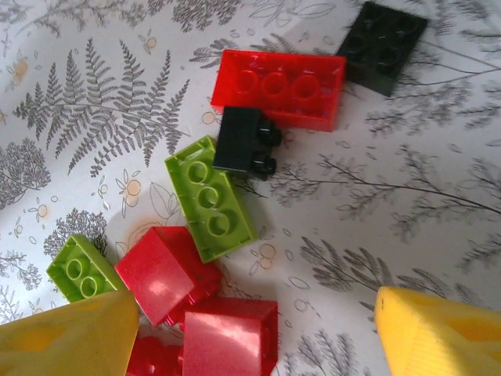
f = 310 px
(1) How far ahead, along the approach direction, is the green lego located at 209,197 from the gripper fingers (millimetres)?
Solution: Estimated 84 mm.
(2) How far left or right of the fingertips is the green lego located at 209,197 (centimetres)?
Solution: Roughly 2.5 cm to the left for the green lego located at 209,197.
